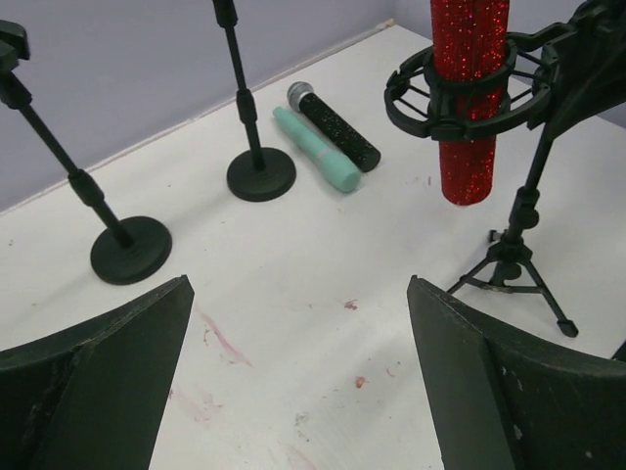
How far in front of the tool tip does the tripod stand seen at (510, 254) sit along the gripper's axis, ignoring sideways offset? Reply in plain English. It's 165 mm.
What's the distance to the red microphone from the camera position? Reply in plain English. 207 mm.
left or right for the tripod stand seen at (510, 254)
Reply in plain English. Right, no doubt.
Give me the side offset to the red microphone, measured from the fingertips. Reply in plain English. Around 90 mm to the right.
